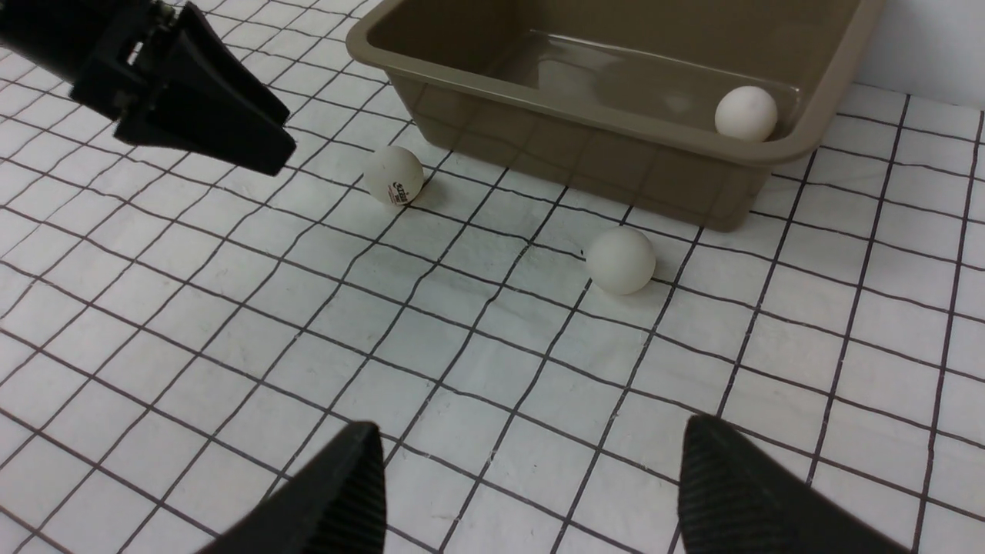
Query: Would the ball at (620, 256) make it through a 2 inches-wide passage?
Result: yes
Query: Compute the depth of the ball at (620, 256) in camera coordinates. A rough figure will do.
Result: approx. 15 inches
